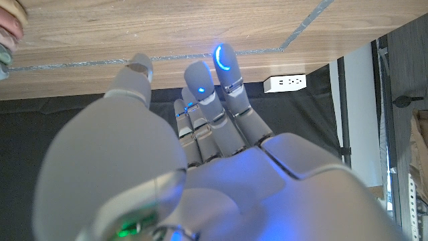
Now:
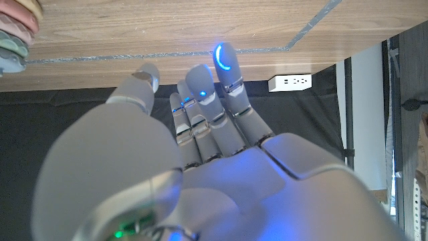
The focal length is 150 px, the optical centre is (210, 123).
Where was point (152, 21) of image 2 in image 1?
[144, 24]
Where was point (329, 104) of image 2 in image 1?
[324, 104]
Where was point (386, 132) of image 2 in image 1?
[379, 129]
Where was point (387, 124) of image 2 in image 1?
[380, 121]
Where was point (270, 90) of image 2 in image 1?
[265, 91]
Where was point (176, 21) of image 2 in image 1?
[169, 23]
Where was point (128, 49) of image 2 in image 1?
[120, 54]
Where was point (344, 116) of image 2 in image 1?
[339, 115]
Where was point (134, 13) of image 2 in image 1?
[125, 16]
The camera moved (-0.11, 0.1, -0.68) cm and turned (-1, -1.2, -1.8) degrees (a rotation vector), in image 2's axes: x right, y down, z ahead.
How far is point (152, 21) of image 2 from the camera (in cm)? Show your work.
Match in image 1: (144, 24)
Lens distortion: small, but non-square pixels can throw off triangulation
Depth by eye ≈ 24.9 cm
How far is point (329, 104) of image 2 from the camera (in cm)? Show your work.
Match in image 1: (324, 104)
Lens distortion: small
Without the rotation = (324, 104) rotated by (1, 1.2, 1.8) degrees = (330, 105)
Shift in x = 330 − 329 = 1 px, too small to triangulate
Depth by eye ≈ 60.3 cm
